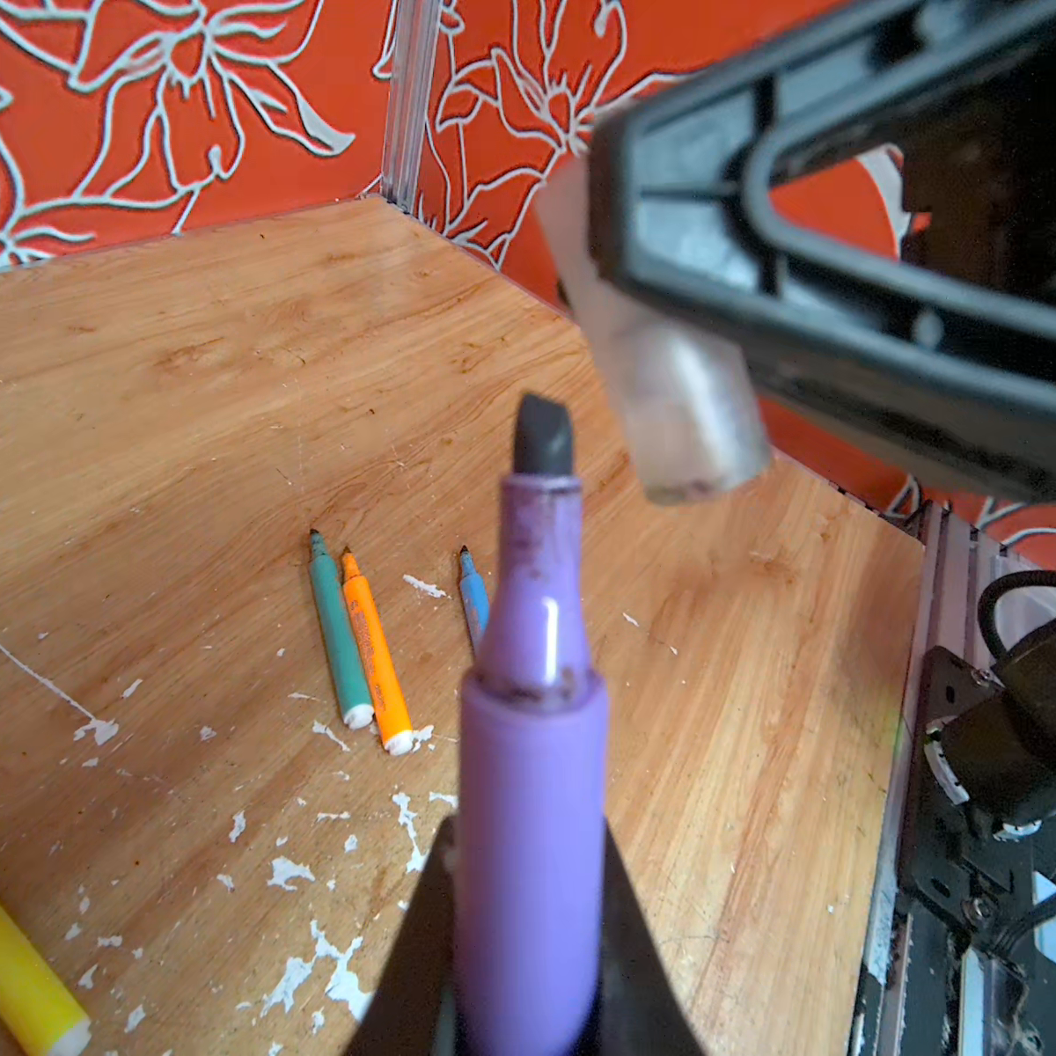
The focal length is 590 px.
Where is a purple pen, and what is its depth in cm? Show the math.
Pixel: (533, 691)
Endpoints: (462, 723), (606, 728)
Span in pixels = √((606 - 462)² + (728 - 723)²) = 144 px
Physical span ≈ 1.4 cm
Depth = focal length · physical span / span in pixels = 590 · 1.4 / 144 = 5.7 cm
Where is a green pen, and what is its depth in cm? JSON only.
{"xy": [322, 569], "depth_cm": 34.7}
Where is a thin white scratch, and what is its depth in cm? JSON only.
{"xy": [99, 728], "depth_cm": 27.3}
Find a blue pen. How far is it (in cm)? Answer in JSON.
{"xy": [469, 588], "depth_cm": 36.7}
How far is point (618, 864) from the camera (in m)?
0.088
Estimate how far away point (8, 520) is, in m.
0.327
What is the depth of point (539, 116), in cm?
66.3
